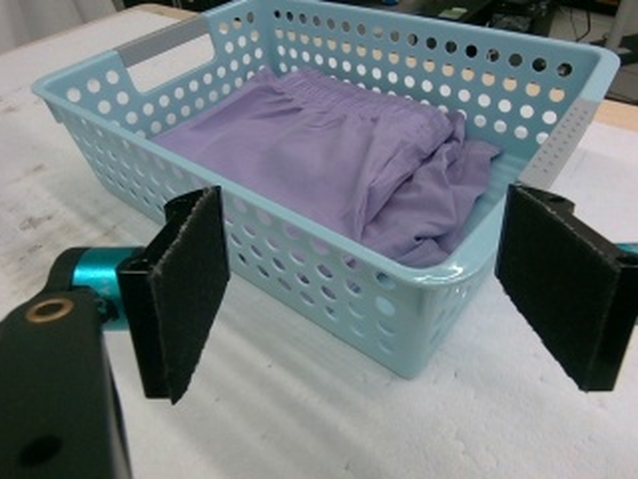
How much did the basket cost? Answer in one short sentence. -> I can't tell the basket's price from the photo.
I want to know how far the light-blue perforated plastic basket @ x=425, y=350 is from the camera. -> 18.3 cm
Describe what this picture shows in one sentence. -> A light-blue perforated plastic basket holding a piece of purple fabric sits on a white surface, with two black gripper fingers in front of it.
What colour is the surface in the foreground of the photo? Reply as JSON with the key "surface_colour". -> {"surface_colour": "white"}
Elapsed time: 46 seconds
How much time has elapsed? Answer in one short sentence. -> 46 seconds have elapsed.
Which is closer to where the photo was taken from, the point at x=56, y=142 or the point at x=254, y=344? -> The point at x=254, y=344
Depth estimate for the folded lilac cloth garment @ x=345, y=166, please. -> 27.7 cm
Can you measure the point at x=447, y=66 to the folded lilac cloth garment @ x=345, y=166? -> 11.1 cm
